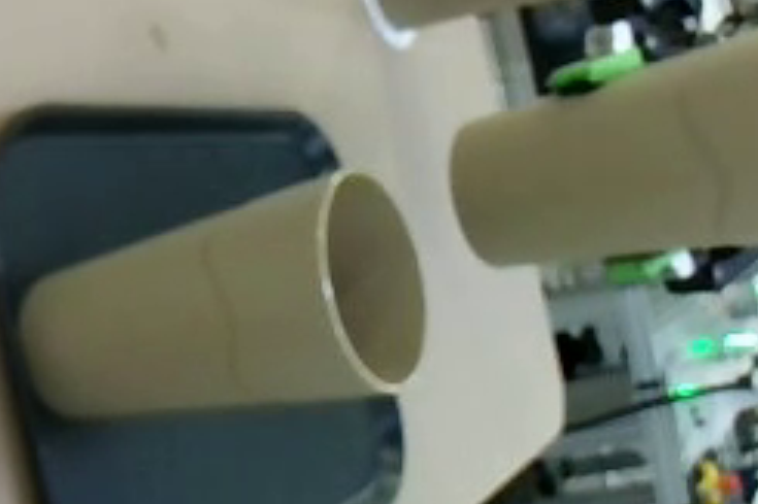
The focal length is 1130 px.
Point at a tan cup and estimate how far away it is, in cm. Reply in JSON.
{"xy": [283, 298], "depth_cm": 39.2}
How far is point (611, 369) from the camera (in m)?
2.560
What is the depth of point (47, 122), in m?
0.501
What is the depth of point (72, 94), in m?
0.536
